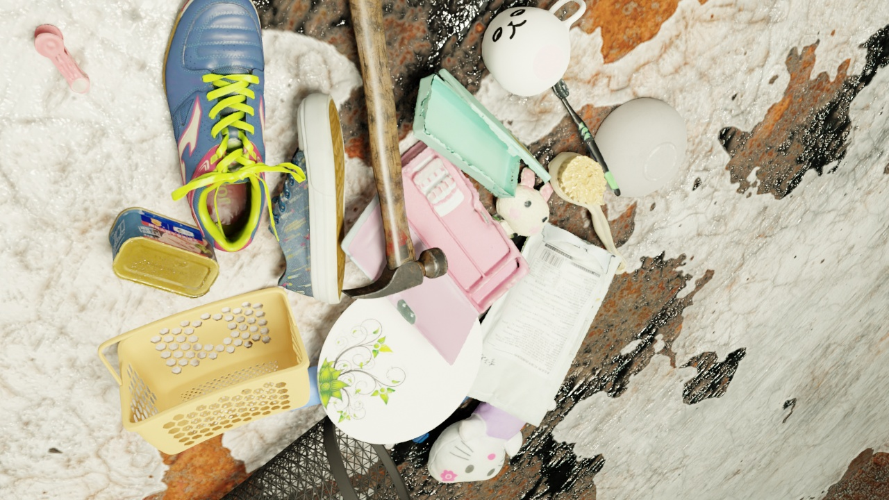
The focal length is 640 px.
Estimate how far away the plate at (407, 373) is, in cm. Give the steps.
Edges: (317, 367), (479, 367)
Physical size parallel to the image plane: about 21.0 cm
Size in pixels = 479 - 317 = 162 px
Depth = focal length * physical size / size in pixels = 640 * 21.0 / 162 = 83.0 cm
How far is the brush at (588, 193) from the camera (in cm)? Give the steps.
Edges: (550, 162), (626, 264)
Physical size parallel to the image plane: about 17.6 cm
Size in pixels = sqrt((626 - 550)^2 + (264 - 162)^2) = 127 px
Depth = focal length * physical size / size in pixels = 640 * 17.6 / 127 = 88.7 cm
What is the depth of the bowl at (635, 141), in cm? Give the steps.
Edges: (625, 102), (666, 185)
Physical size parallel to the image plane: about 12.2 cm
Size in pixels = sqrt((666 - 625)^2 + (185 - 102)^2) = 93 px
Depth = focal length * physical size / size in pixels = 640 * 12.2 / 93 = 84.0 cm
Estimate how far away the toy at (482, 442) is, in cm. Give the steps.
Edges: (508, 412), (441, 482)
Physical size parallel to the image plane: about 15.0 cm
Size in pixels = sqrt((508 - 441)^2 + (482 - 412)^2) = 97 px
Depth = focal length * physical size / size in pixels = 640 * 15.0 / 97 = 99.0 cm
